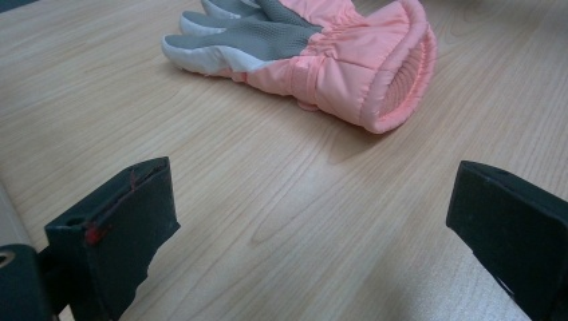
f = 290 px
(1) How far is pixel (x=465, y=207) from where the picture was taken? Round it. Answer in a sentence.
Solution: In this image, the depth of pixel (x=465, y=207) is roughly 3 inches.
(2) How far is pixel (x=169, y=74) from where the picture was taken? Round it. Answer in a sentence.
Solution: In this image, the depth of pixel (x=169, y=74) is roughly 9 inches.
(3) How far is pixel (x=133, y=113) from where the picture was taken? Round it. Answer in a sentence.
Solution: In this image, the depth of pixel (x=133, y=113) is roughly 8 inches.
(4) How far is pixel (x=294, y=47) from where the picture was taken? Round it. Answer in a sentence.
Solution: In this image, the depth of pixel (x=294, y=47) is roughly 7 inches.
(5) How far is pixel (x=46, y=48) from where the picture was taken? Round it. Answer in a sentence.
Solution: In this image, the depth of pixel (x=46, y=48) is roughly 11 inches.
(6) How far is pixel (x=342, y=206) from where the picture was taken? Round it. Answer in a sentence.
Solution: In this image, the depth of pixel (x=342, y=206) is roughly 6 inches.
